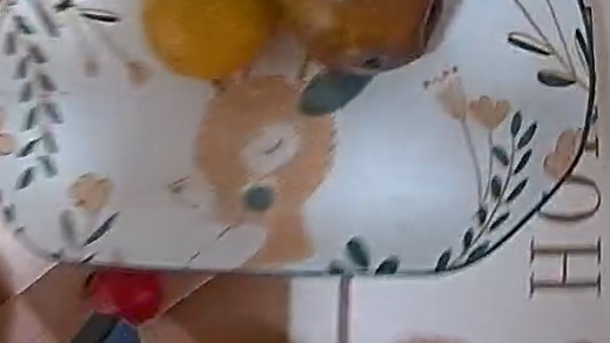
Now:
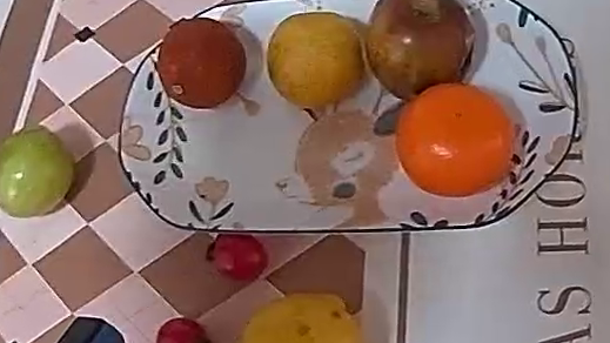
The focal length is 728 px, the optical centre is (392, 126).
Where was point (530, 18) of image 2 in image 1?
out of view
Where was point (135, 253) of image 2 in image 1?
[13, 271]
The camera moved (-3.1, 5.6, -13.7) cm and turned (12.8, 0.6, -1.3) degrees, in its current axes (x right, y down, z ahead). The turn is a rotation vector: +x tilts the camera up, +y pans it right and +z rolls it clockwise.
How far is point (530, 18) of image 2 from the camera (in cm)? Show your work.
In image 1: out of view, so can't triangulate
Estimated depth: about 42.8 cm
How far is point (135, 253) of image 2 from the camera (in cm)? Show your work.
In image 1: (13, 271)
Lens distortion: too large to triangulate
Estimated depth: about 42.8 cm
